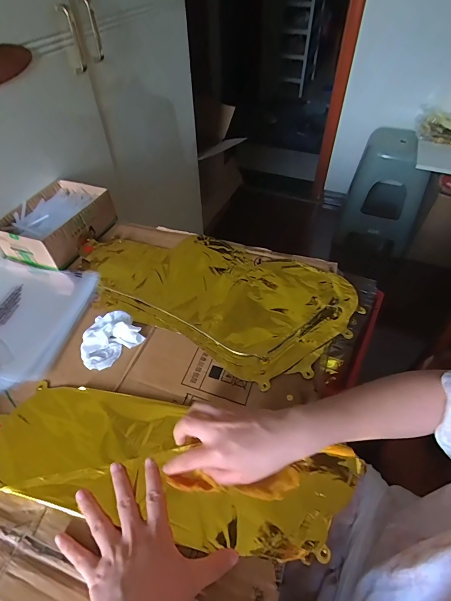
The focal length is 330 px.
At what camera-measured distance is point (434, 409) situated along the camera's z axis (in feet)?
1.151

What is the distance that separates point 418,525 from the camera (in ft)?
1.180

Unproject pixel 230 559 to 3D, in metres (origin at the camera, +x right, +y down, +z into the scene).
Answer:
(0.005, 0.249, 0.314)

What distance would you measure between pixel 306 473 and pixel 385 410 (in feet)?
0.365

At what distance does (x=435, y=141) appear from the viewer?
1.877 metres

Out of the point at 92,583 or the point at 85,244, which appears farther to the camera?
the point at 85,244

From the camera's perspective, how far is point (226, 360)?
46.3 cm

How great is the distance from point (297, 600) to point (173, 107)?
4.303 ft

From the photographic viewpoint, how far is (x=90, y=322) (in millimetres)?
507

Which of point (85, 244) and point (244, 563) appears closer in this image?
point (244, 563)

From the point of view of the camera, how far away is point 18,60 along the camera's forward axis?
550mm

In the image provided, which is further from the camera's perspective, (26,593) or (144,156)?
(144,156)

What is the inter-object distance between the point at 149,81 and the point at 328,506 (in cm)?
125.5

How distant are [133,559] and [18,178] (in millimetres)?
673

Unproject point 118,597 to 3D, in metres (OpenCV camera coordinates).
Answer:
(-0.086, 0.238, 0.262)

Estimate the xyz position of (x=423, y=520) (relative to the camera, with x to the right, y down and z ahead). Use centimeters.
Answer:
(21.7, 24.2, 35.9)

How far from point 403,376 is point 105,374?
0.377 meters

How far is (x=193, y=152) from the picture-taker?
1289mm

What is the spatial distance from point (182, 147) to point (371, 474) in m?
1.211

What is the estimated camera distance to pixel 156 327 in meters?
0.503

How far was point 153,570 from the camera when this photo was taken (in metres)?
0.291

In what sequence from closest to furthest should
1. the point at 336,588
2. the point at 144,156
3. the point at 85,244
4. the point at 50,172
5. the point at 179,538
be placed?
the point at 179,538 < the point at 336,588 < the point at 85,244 < the point at 50,172 < the point at 144,156

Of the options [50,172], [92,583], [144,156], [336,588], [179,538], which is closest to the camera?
[92,583]
